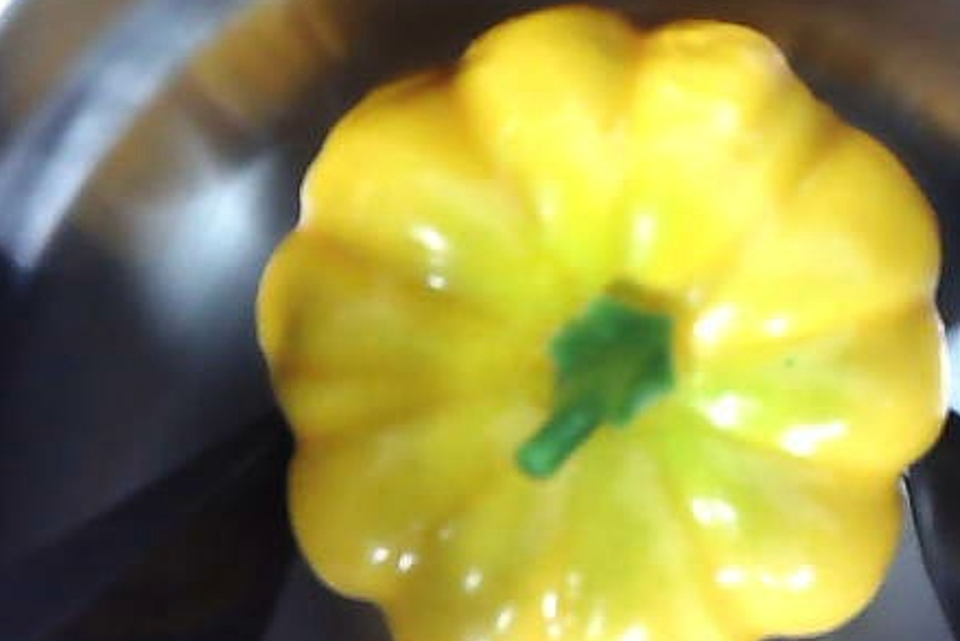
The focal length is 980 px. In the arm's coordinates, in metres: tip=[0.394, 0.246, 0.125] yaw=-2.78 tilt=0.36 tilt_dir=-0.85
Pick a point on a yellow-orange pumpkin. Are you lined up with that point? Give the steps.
Yellow-orange pumpkin: at (611, 348)
Where the gripper would land: (613, 430)
Error right in the picture ≈ 0.002 m
Error up in the picture ≈ 0.014 m
Picture right, in the arm's axes = (cos(yaw), sin(yaw)) = (cos(-2.78), sin(-2.78)) = (-0.935, -0.354)
Picture up, in the arm's axes = (-sin(yaw), cos(yaw)) = (0.354, -0.935)
Move = error right × picture right + error up × picture up = 0.002 × (-0.935, -0.354) + 0.014 × (0.354, -0.935) = (0.003, -0.014) m
New position = tip + move = (0.394, 0.246) + (0.003, -0.014) = (0.397, 0.232) m
Distance to move = √(0.003² + (-0.014)²) = 0.014 m
Lined up (within 0.02 m)? 0.014 < 0.02, so yes
